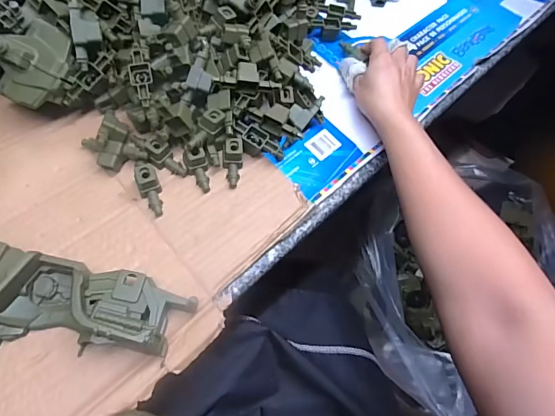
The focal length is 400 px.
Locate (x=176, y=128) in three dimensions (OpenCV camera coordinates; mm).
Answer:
(-99, -79, 377)

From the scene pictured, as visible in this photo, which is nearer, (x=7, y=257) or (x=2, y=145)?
(x=7, y=257)

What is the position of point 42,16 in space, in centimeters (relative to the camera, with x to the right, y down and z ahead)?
(-22.4, -18.3, 35.4)

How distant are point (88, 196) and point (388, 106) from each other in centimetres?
30.2

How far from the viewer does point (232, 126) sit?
378 millimetres

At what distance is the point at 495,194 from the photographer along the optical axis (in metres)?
0.953

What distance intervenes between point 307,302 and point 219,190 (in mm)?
224

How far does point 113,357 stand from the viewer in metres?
0.313

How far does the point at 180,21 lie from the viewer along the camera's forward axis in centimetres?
37.0

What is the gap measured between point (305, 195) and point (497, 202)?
0.729 metres

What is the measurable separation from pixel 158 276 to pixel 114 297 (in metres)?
0.044

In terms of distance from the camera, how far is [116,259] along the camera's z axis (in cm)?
34.3

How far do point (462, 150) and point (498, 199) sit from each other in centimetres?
48.9

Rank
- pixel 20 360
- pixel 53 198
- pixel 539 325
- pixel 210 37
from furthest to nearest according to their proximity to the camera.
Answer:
pixel 210 37 → pixel 53 198 → pixel 20 360 → pixel 539 325

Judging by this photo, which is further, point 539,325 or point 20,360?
point 20,360

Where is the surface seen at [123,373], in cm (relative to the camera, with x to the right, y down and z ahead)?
(-11.8, 12.4, 31.0)

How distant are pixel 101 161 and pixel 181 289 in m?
0.143

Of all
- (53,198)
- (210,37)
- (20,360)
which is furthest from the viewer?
(210,37)

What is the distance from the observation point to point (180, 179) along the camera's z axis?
0.383m

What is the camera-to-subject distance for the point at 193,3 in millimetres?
408

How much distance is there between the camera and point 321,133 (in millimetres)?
439

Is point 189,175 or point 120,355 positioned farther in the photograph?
point 189,175

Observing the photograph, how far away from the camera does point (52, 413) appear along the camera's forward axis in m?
0.289
